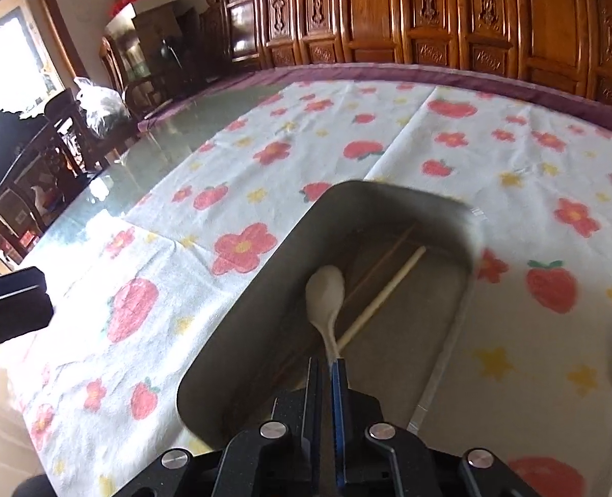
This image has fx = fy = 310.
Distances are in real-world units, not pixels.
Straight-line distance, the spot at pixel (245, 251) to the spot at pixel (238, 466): 0.246 meters.
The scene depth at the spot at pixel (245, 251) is 0.297 meters.
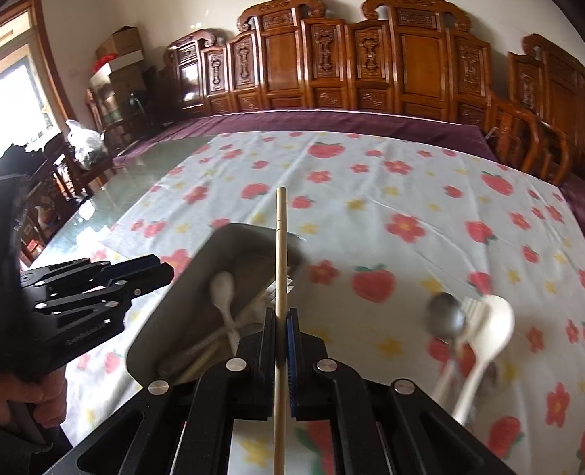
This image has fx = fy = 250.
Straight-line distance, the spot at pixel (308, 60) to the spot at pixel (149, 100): 1.199 meters.
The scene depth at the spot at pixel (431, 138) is 0.761 meters.
